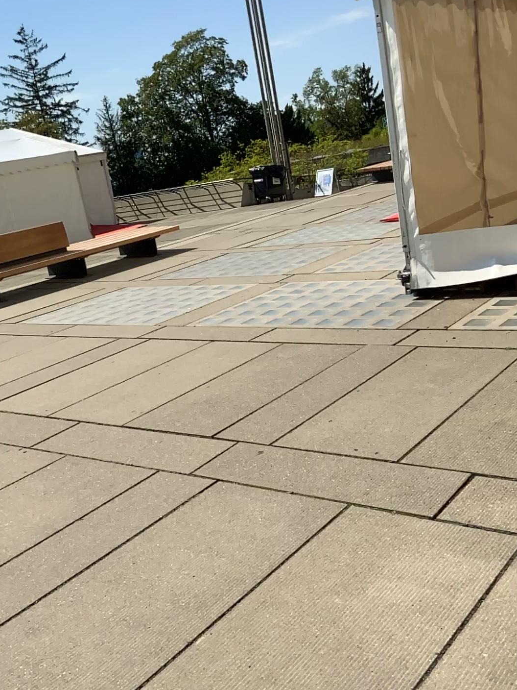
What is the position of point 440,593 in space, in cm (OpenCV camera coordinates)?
(60, 82, 254)

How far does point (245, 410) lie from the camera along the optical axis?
4617mm

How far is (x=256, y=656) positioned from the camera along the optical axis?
7.81ft

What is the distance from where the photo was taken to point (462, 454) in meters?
3.54

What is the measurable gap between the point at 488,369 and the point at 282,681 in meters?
2.76

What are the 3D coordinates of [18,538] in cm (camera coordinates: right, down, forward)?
(-106, 86, 346)

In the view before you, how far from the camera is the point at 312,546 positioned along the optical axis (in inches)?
117

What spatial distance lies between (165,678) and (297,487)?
128cm

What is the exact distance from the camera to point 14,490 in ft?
13.1

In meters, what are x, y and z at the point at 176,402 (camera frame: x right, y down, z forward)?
(-0.52, 0.37, 4.99)

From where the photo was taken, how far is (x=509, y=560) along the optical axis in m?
2.65

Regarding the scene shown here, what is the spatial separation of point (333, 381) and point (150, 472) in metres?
1.40

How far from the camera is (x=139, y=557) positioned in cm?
312

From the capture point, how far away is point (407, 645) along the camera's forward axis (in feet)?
7.59

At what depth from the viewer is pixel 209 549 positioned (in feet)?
10.1
